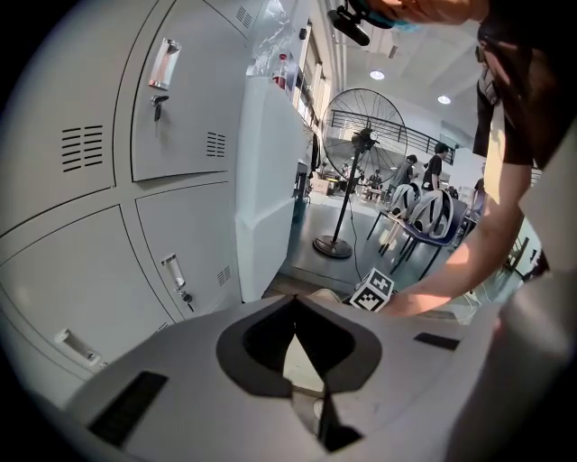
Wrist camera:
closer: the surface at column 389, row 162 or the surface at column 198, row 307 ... the surface at column 198, row 307
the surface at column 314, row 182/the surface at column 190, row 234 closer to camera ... the surface at column 190, row 234
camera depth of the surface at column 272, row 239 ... 68.9 cm
